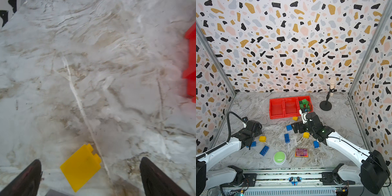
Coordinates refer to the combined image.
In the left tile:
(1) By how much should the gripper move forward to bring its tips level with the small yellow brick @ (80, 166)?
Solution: 2.4 centimeters
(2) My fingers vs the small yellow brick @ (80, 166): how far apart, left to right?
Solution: 1.0 centimeters left
